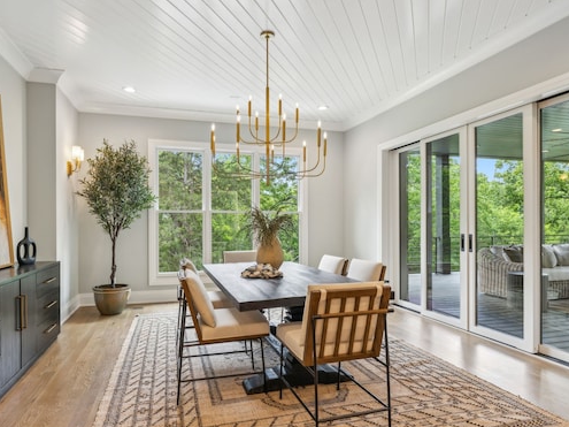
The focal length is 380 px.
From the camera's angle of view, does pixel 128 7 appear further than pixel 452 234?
No

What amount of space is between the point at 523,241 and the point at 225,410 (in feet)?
9.62

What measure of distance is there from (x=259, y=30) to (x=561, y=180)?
2826 millimetres

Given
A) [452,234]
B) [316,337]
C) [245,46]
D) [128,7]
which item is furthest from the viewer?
[452,234]

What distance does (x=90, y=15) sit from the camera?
3064 mm

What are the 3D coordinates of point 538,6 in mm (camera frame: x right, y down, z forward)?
(1922, -1566, 3042)

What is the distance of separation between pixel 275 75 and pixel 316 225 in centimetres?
279

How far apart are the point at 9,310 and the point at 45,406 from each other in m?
0.74

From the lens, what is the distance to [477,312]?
4.04m

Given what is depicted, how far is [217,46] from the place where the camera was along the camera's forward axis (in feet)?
11.9

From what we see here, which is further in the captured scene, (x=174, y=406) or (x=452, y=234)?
(x=452, y=234)

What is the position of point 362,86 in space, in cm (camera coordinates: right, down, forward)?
(96, -155, 482)

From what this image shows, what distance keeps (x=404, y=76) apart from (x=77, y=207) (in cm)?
450

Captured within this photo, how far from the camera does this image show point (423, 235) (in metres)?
4.79

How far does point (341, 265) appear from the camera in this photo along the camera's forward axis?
3698 millimetres

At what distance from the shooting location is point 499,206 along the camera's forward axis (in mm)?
3810

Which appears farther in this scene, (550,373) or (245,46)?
(245,46)

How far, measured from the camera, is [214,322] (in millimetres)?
2495

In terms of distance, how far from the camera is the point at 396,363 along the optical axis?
125 inches

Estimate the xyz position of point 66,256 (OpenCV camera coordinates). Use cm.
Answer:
(-267, 52, 457)

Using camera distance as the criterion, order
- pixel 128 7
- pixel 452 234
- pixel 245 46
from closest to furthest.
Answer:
pixel 128 7, pixel 245 46, pixel 452 234

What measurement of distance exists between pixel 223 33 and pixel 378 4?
51.4 inches

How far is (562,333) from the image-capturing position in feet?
10.8
